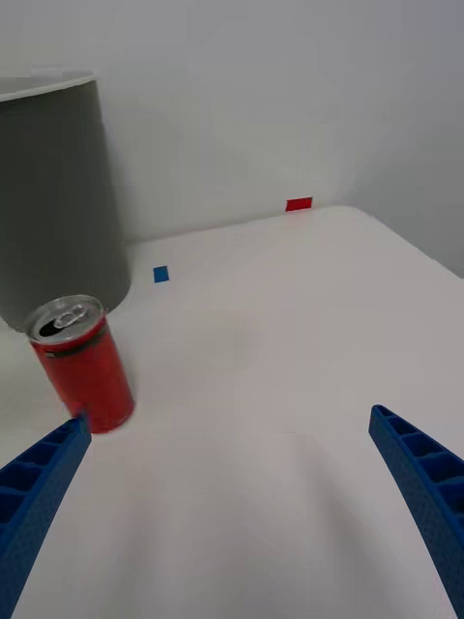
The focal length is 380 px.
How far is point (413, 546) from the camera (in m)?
0.23
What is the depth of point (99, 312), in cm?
26.4
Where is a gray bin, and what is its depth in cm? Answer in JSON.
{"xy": [53, 194], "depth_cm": 33.6}
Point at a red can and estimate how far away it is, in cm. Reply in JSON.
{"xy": [81, 368], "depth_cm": 26.1}
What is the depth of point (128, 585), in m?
0.22
